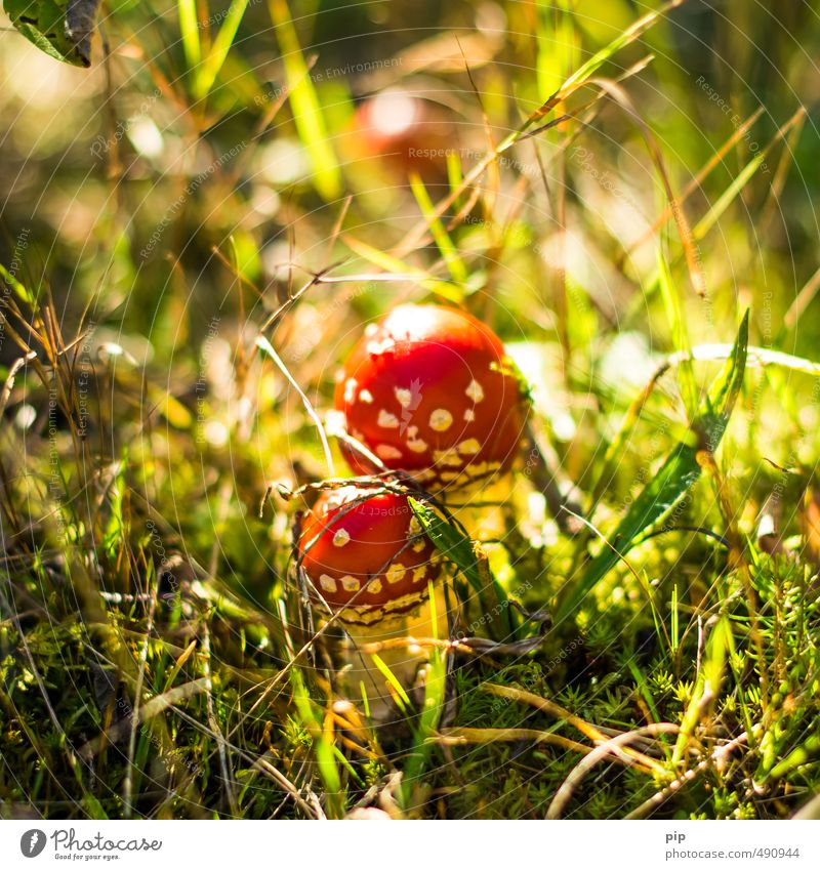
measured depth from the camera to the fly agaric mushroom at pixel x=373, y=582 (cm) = 31
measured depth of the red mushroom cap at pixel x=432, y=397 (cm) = 31
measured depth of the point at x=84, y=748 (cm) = 31
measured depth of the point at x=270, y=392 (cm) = 40
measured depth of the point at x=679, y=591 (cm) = 33
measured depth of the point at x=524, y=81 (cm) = 47
